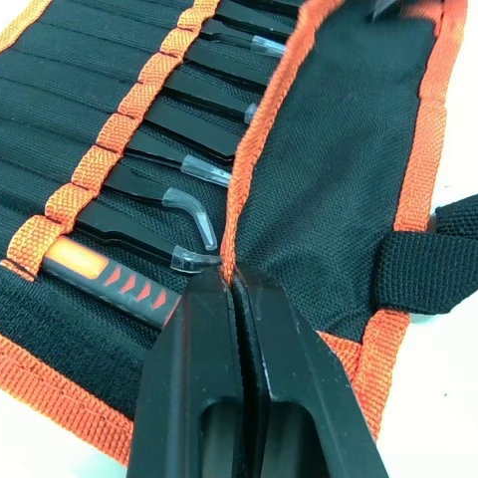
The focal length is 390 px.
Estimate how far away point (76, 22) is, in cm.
15.8
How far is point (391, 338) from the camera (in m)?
0.100
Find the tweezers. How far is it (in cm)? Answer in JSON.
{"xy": [184, 169], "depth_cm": 12.3}
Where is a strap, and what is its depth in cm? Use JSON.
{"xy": [448, 249], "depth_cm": 10.2}
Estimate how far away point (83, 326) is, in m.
0.097
